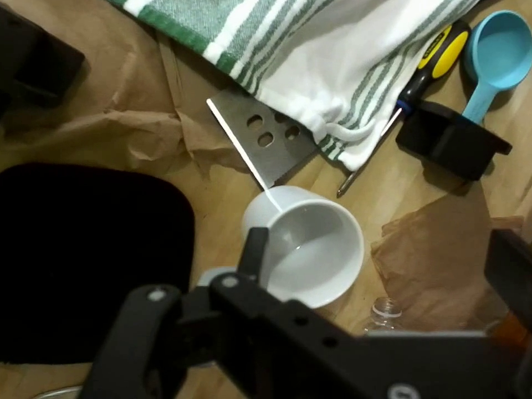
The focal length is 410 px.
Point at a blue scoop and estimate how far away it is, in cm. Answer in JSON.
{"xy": [507, 50], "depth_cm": 39.8}
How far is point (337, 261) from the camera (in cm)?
32.2
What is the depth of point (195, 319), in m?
0.11
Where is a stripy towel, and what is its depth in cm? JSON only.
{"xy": [330, 61], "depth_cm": 35.4}
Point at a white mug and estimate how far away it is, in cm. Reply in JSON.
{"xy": [325, 250], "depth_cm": 33.3}
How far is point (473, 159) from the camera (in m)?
0.38
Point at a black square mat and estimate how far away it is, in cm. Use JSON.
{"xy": [81, 260], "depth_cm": 32.7}
